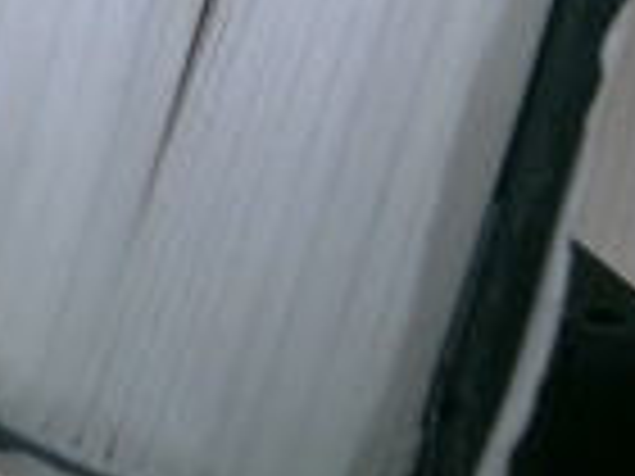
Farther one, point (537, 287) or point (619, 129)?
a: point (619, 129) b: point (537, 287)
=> a
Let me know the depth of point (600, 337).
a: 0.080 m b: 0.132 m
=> a
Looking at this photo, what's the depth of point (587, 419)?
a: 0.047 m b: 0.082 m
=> b
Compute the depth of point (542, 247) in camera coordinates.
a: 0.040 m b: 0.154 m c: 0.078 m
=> c
